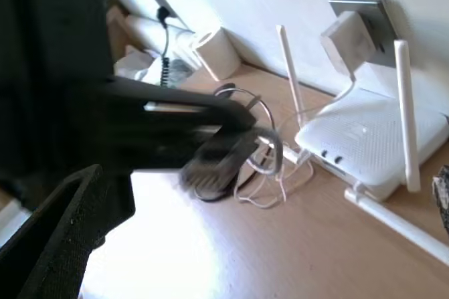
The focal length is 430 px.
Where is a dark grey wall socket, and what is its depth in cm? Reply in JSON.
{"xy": [370, 7], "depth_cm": 45.6}
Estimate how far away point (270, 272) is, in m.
0.533
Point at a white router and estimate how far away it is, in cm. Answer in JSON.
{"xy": [373, 141], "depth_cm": 51.8}
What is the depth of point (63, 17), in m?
0.170
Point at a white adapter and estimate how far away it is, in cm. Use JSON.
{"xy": [346, 39], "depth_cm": 48.5}
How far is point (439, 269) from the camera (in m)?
0.411
